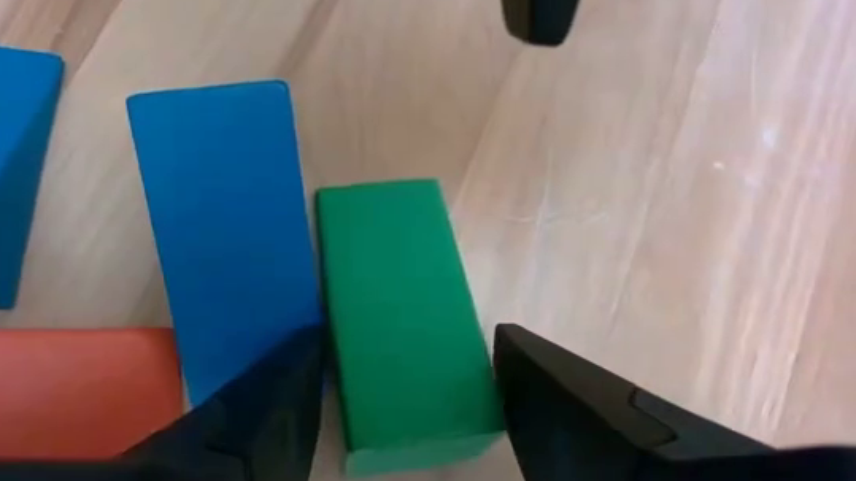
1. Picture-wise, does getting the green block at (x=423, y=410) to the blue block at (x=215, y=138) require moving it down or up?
up
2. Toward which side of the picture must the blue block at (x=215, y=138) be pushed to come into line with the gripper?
right
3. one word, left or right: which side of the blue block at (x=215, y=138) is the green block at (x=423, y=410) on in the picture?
right
